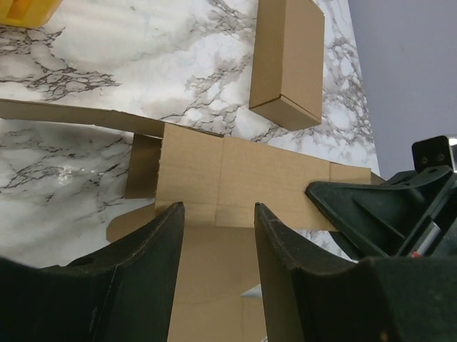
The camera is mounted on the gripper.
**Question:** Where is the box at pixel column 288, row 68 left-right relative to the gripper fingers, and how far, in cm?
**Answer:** Right: 7.7 cm.

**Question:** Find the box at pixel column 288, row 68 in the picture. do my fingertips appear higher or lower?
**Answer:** Lower.

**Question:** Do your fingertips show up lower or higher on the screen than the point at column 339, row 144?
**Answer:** Lower.

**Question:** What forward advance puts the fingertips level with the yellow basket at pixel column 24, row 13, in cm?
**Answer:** Around 11.8 cm.

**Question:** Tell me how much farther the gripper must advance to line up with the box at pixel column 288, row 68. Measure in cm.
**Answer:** Around 23.5 cm.

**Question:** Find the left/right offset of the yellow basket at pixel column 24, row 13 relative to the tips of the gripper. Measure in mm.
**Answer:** Left: 130 mm.

